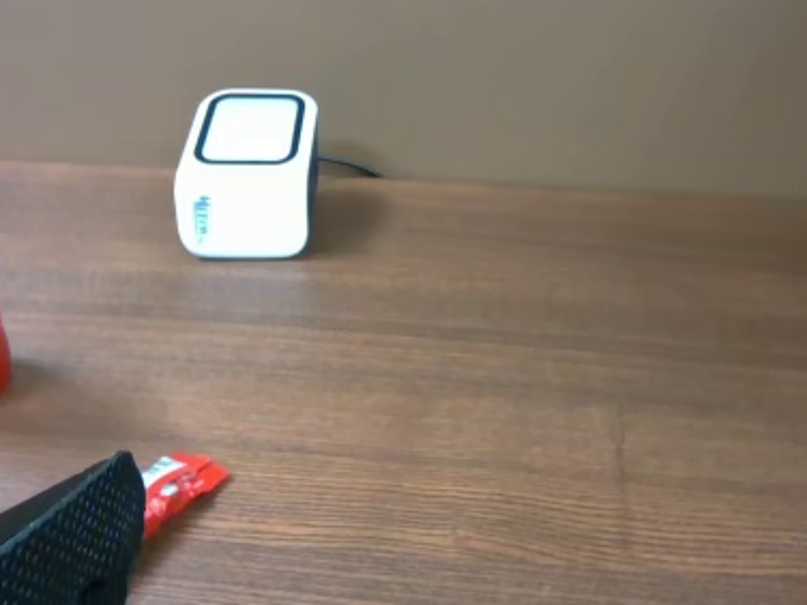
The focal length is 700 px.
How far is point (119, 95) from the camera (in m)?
0.608
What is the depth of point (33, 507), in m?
0.075
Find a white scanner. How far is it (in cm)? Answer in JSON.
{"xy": [245, 168], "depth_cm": 47.6}
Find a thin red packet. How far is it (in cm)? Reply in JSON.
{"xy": [183, 477], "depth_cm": 30.5}
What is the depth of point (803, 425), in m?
0.367
